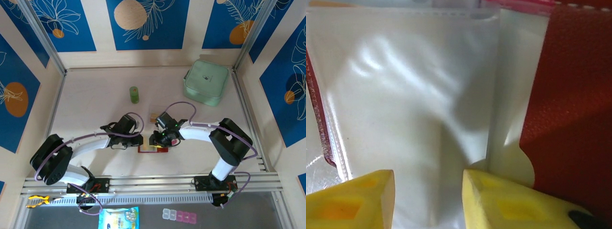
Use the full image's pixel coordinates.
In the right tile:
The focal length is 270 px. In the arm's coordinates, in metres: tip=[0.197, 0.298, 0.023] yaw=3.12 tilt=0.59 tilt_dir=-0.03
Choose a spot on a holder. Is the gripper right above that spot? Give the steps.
Holder: pixel (588, 101)
Spot straight below the gripper: (433, 178)
Offset right in the image ≈ 0.039 m
Offset up in the image ≈ 0.044 m
Image right, in the arm's axes = (cos(yaw), sin(yaw)) = (cos(3.12), sin(3.12)) = (-1.000, 0.022)
Image up, in the arm's axes = (-sin(yaw), cos(yaw)) = (-0.022, -1.000)
Move = offset right × image right + offset up × image up = 0.039 × (-1.000, 0.022) + 0.044 × (-0.022, -1.000) = (-0.040, -0.043) m
Target = tip + move = (0.197, 0.298) + (-0.040, -0.043) = (0.157, 0.255) m
Distance to move = √((-0.040)² + (-0.043)²) = 0.059 m
Lined up (within 0.02 m)? 0.059 ≥ 0.02, so no
